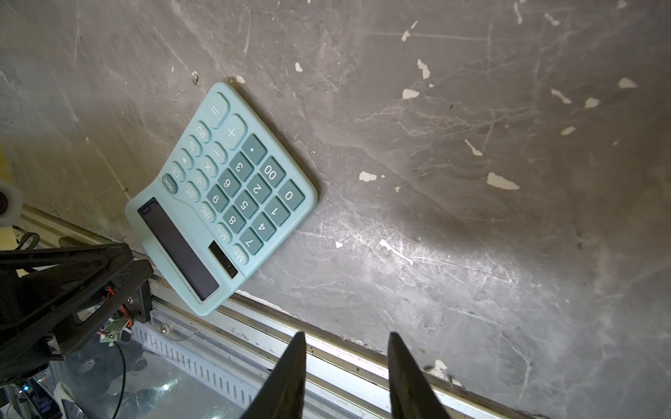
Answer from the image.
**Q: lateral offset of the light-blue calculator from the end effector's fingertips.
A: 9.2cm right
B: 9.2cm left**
B

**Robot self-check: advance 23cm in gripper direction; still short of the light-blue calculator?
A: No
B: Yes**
A

